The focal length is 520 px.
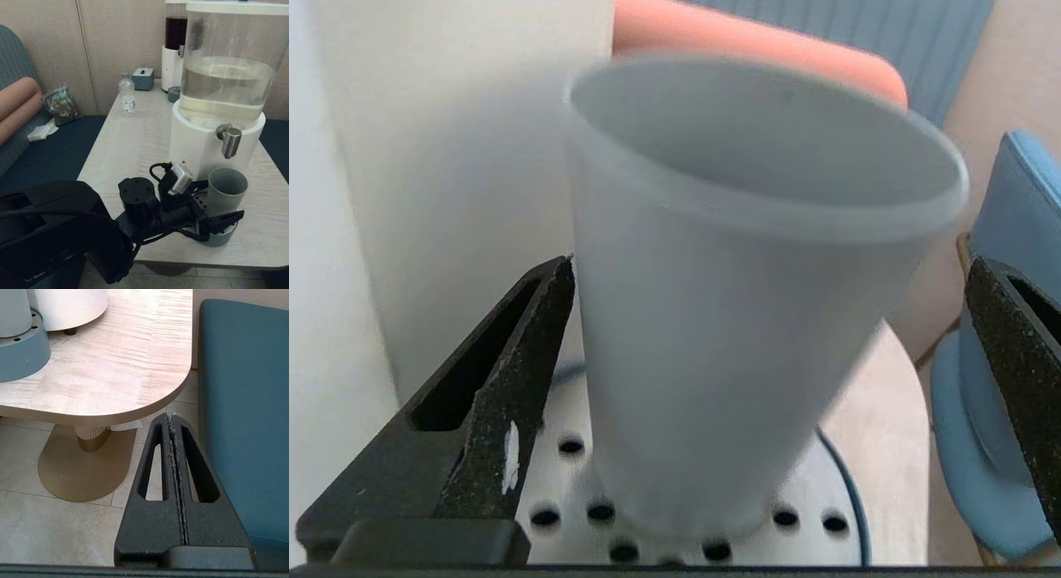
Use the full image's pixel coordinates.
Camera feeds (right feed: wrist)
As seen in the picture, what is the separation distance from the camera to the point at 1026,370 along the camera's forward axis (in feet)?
0.311

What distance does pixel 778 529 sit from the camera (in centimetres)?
15.7

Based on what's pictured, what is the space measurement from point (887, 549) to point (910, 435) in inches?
2.85

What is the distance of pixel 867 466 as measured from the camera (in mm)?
240

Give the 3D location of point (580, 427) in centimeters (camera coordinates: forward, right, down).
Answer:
(18.0, -3.2, 4.8)

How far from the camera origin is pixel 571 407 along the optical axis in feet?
0.605

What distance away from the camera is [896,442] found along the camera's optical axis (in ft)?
0.831

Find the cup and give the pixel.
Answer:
(728,321)

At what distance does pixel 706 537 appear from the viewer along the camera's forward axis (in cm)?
15.3

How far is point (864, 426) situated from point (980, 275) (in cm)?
16.4

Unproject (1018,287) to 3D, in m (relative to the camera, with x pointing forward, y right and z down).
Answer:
(0.110, 0.078, 0.000)

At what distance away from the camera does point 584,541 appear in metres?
0.148

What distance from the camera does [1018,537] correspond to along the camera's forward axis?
578mm
